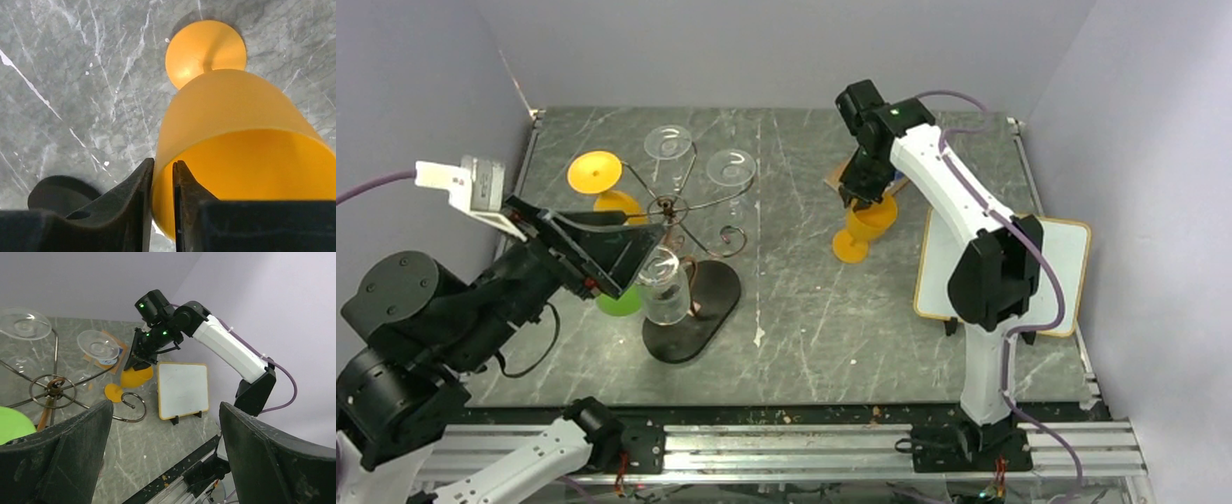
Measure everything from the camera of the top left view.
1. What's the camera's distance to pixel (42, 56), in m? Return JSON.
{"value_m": 0.286}
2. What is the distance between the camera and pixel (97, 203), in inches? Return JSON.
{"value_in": 3.4}
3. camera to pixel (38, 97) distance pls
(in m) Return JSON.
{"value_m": 0.314}
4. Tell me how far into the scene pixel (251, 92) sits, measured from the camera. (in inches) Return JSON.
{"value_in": 5.3}
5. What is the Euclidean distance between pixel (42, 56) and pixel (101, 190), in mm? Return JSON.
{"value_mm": 191}
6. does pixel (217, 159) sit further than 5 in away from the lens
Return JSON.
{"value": true}
